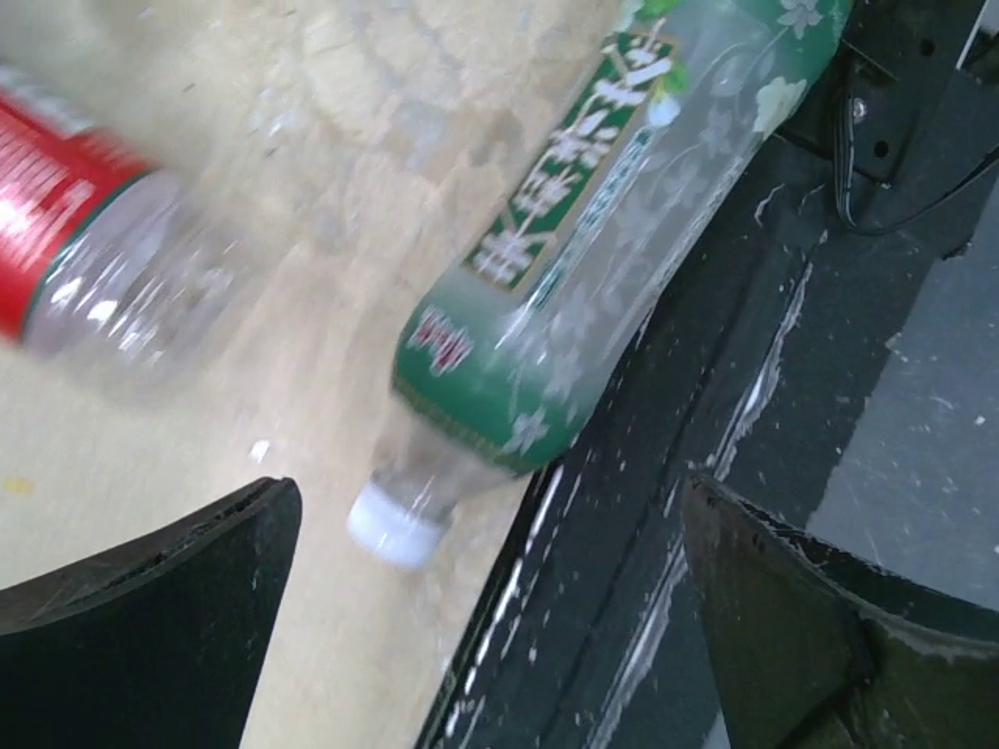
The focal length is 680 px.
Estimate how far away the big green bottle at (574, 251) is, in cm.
19.8
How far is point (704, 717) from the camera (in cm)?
28.6
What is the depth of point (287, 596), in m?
0.248
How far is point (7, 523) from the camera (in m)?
0.224
